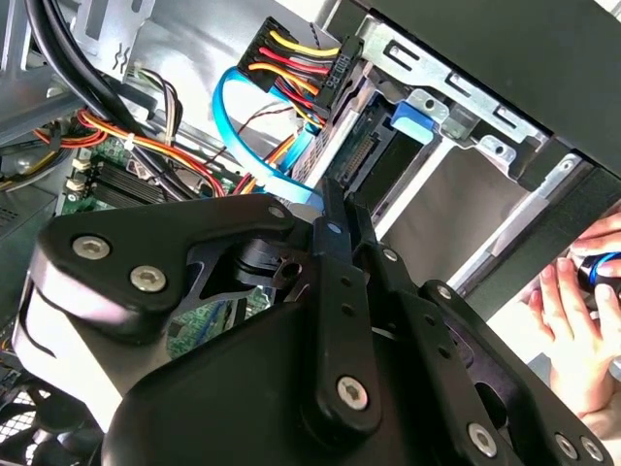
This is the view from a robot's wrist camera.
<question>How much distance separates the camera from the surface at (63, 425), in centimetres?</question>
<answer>The depth is 31.6 centimetres.</answer>
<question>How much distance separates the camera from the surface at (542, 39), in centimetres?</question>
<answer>The depth is 12.0 centimetres.</answer>
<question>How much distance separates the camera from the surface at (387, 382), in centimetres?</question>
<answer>The depth is 8.0 centimetres.</answer>
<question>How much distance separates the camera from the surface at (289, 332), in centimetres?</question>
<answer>The depth is 8.1 centimetres.</answer>
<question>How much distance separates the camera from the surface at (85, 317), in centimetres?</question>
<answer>The depth is 6.7 centimetres.</answer>
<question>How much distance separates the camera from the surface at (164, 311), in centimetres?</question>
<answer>The depth is 6.8 centimetres.</answer>
